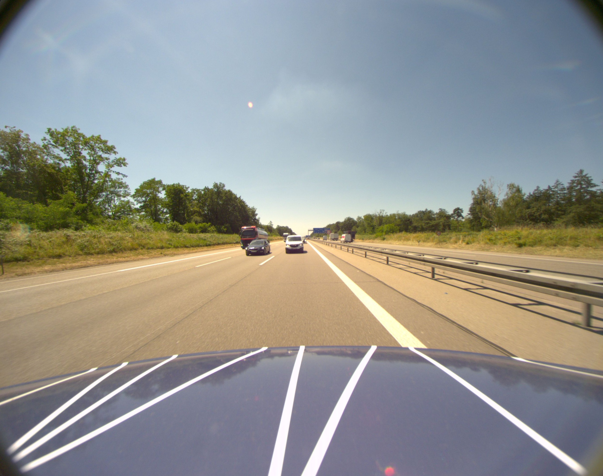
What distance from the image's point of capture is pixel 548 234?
23013 mm

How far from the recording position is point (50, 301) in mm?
6372

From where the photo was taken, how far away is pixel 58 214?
2076cm

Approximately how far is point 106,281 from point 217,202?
63.9 meters

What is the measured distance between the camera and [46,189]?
32401 millimetres

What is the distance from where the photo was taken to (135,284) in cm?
830

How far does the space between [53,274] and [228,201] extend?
6186 cm

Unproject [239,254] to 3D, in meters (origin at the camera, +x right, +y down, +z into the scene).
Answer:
(-6.69, 1.49, 22.22)

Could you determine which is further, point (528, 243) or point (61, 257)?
point (528, 243)

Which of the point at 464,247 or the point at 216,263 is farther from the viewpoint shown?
the point at 464,247

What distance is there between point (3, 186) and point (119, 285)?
125ft

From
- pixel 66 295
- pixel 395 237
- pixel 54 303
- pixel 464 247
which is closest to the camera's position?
pixel 54 303

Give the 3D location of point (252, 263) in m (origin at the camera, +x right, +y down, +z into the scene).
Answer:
(-3.39, 1.56, 14.47)

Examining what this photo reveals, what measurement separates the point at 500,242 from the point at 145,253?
1608 inches

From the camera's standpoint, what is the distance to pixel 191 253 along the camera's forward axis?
85.3 ft

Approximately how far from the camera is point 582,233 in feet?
66.3

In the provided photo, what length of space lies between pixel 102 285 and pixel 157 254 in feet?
48.4

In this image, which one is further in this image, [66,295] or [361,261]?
[361,261]

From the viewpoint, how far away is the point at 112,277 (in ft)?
33.7

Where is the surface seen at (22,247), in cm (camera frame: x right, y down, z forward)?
(-1712, 41, 1296)

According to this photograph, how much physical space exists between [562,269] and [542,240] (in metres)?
16.9

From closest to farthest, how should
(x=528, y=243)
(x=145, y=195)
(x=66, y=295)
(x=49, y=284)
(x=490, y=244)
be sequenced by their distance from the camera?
(x=66, y=295) → (x=49, y=284) → (x=528, y=243) → (x=490, y=244) → (x=145, y=195)

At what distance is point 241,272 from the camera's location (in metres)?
10.4
